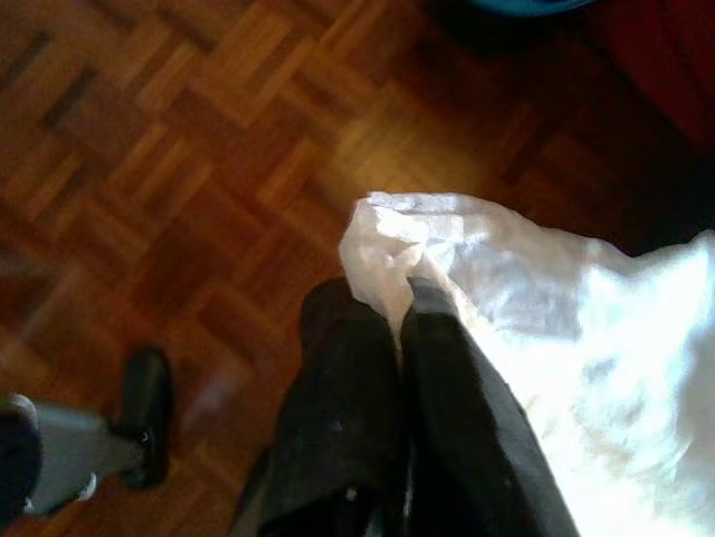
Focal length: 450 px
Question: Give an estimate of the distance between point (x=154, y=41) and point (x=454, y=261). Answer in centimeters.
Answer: I get 77.2 centimeters.

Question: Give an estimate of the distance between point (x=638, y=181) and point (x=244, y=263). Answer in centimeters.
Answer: I get 76.7 centimeters.

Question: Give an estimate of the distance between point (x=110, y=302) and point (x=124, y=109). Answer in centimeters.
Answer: I get 30.1 centimeters.

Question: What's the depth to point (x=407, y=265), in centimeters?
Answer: Its depth is about 8.6 centimeters.

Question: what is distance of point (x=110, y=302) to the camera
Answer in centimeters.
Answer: I'd estimate 68.4 centimeters.

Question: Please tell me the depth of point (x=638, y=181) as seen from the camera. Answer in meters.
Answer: 0.878 meters.

